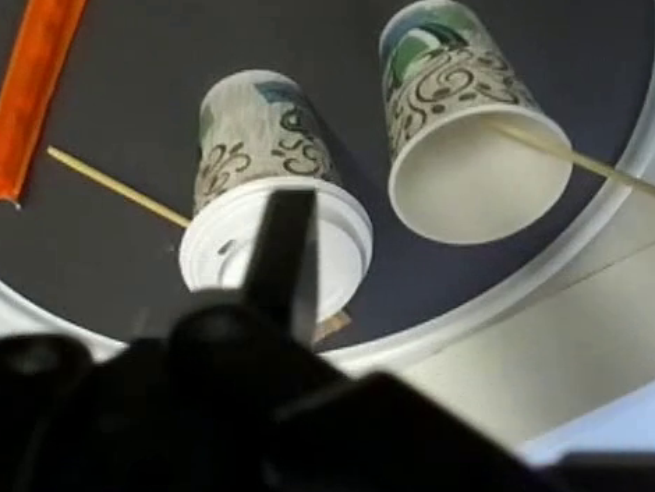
need width of the cup seen at column 475, row 184
Use cm. Number only.
7.5
I need the length of the cup seen at column 475, row 184. Use cm. Number only.
12.6
What is the depth value of the cup seen at column 475, row 184? Use cm. Number only.
49.7
What's the as-the-crow-flies distance from the cup seen at column 475, row 184 to the thin wooden stick seen at column 512, row 133? Use cm. Number only.
3.3
